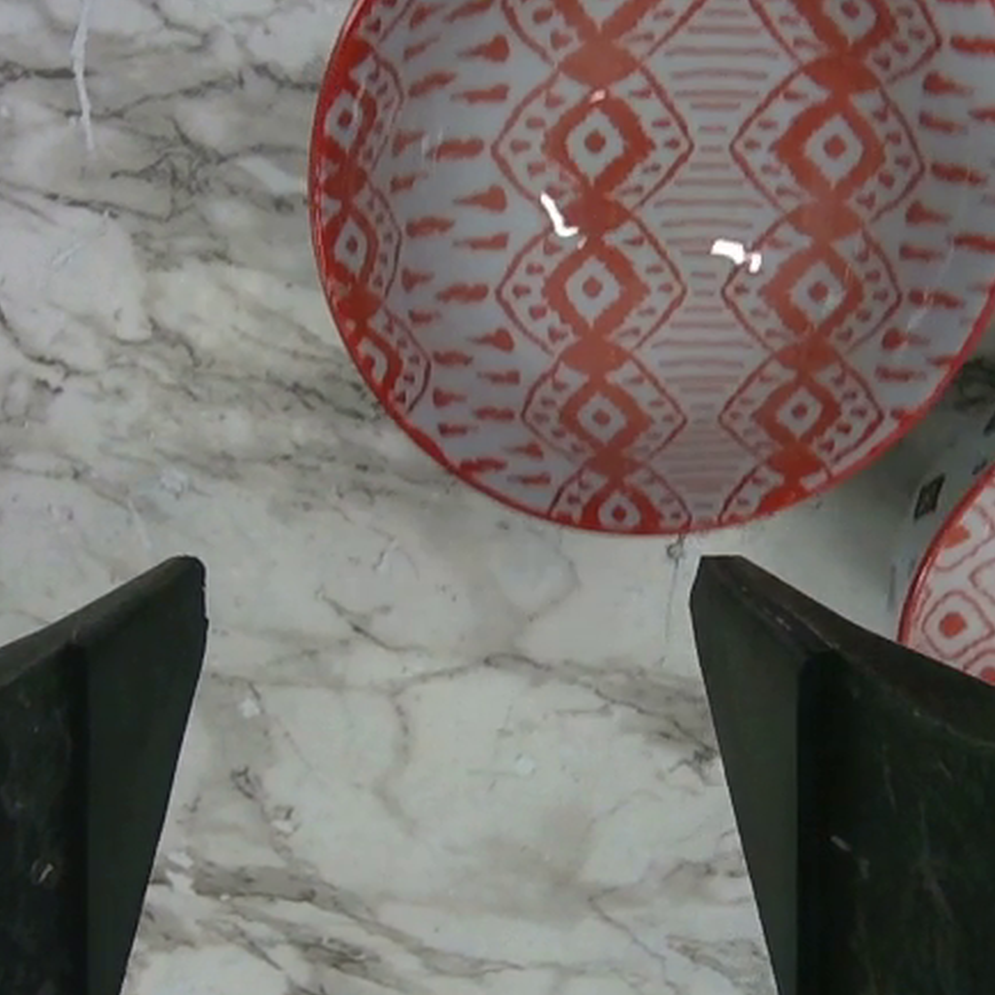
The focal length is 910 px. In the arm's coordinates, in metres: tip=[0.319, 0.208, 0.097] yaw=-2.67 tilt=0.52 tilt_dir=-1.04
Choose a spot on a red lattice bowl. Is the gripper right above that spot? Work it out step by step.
Red lattice bowl: pixel (666, 179)
Where the gripper would land: (468, 419)
Gap right in the picture ≈ 0.043 m
Gap up in the picture ≈ 0.058 m
Picture right, in the arm's axes = (cos(yaw), sin(yaw)) = (cos(-2.67), sin(-2.67)) = (-0.891, -0.454)
Picture up, in the arm's axes = (-sin(yaw), cos(yaw)) = (0.454, -0.891)
Move = gap right × picture right + gap up × picture up = 0.043 × (-0.891, -0.454) + 0.058 × (0.454, -0.891) = (-0.012, -0.071) m
Target = tip + move = (0.319, 0.208) + (-0.012, -0.071) = (0.307, 0.137) m
Length of the move = √((-0.012)² + (-0.071)²) = 0.072 m
Lined up (within 0.02 m)? 0.072 ≥ 0.02, so no
